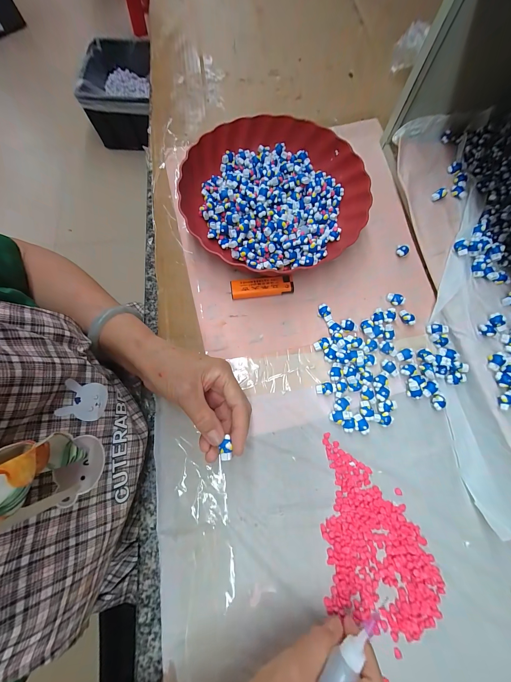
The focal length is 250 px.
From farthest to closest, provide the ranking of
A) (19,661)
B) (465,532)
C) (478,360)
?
1. (478,360)
2. (465,532)
3. (19,661)

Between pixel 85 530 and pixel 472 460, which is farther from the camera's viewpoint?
pixel 472 460

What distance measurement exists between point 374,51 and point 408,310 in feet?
2.32

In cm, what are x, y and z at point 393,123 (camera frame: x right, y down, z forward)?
(21.0, -33.0, 38.5)

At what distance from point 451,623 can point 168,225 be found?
21.74 inches

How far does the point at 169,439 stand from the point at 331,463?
181mm

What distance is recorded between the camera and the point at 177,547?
0.846 feet

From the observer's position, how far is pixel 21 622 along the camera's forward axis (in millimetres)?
152

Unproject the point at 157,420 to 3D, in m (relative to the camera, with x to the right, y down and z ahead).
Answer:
(-0.113, 0.092, 0.293)

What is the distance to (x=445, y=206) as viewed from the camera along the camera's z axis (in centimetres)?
36.2

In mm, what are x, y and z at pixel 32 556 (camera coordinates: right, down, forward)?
(-149, 144, 169)

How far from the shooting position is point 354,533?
26.0 centimetres

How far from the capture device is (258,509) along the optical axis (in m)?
0.27

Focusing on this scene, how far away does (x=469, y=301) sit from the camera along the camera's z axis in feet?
1.04

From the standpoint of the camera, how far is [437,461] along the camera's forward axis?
281 millimetres

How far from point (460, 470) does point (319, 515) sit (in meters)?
0.16

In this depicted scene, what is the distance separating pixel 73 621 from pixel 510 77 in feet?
2.53

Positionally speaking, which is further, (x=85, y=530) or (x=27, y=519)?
(x=85, y=530)

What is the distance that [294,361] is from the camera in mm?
313

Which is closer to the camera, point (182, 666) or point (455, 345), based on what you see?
point (182, 666)

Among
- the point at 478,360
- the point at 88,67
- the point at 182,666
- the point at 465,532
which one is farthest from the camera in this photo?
the point at 88,67

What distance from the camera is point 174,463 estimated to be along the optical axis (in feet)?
0.91

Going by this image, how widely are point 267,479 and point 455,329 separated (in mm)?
288
